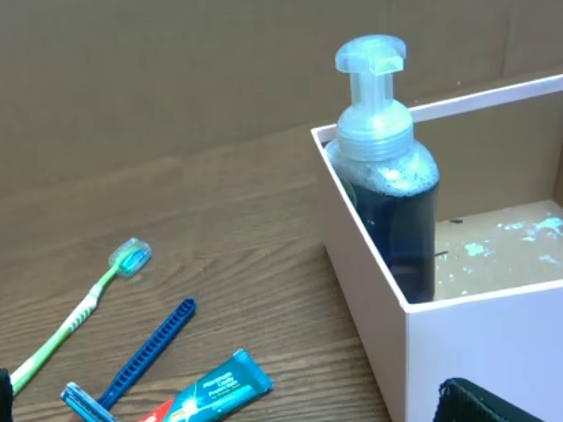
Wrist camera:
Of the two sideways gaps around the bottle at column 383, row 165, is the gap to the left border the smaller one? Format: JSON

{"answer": "no"}

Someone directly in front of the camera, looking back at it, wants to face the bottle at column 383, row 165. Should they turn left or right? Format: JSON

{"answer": "left"}

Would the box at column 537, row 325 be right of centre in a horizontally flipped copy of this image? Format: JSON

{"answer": "no"}

